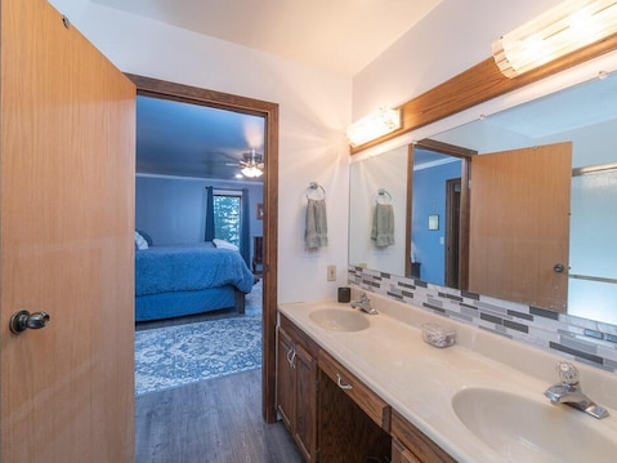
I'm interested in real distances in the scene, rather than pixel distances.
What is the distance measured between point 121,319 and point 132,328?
0.13 m

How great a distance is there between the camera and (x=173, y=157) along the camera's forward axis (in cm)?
494

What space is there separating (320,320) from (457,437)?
1.18 m

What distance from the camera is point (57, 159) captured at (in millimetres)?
1068

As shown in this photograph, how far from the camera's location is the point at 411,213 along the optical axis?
160cm

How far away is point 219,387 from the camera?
2.42 metres

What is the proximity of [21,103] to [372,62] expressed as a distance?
1738 millimetres

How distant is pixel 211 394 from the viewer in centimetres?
234

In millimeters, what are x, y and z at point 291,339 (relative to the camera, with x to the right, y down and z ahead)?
(-78, 612, 1677)

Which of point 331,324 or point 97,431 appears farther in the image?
point 331,324

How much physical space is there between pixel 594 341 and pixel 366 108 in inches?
66.3

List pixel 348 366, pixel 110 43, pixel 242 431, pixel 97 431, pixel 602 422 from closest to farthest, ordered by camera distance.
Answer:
pixel 602 422, pixel 348 366, pixel 97 431, pixel 110 43, pixel 242 431

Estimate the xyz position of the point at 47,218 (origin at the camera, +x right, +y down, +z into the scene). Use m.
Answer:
(-0.83, -0.05, 1.03)

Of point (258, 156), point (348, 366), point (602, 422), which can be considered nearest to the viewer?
point (602, 422)

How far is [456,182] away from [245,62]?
57.8 inches

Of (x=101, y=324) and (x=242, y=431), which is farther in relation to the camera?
(x=242, y=431)

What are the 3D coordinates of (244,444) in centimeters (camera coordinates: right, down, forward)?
(-36, 125, 179)

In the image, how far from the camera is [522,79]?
3.19ft

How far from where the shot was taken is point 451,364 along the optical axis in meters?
1.04

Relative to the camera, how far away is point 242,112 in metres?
1.87

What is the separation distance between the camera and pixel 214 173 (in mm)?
6362

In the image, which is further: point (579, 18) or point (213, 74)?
point (213, 74)

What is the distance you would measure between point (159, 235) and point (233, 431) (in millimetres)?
5737
